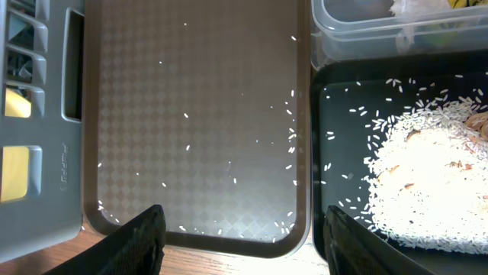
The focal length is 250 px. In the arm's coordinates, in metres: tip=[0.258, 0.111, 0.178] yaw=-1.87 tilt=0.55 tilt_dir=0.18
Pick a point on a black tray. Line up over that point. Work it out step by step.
Black tray: at (343, 151)
Going straight down, the gripper lands at: (287, 177)
Gap right in the picture ≈ 0.058 m
Gap up in the picture ≈ 0.028 m
Picture right, in the arm's axes = (cos(yaw), sin(yaw)) = (cos(-1.87), sin(-1.87)) = (-0.295, -0.956)
Picture up, in the arm's axes = (-sin(yaw), cos(yaw)) = (0.956, -0.295)
Move = gap right × picture right + gap up × picture up = 0.058 × (-0.295, -0.956) + 0.028 × (0.956, -0.295) = (0.010, -0.064) m
Target = tip + move = (0.258, 0.111) + (0.010, -0.064) = (0.268, 0.047) m
Length of the move = √(0.010² + (-0.064)²) = 0.065 m
Lined up before moving (within 0.02 m)? 0.065 ≥ 0.02, so no
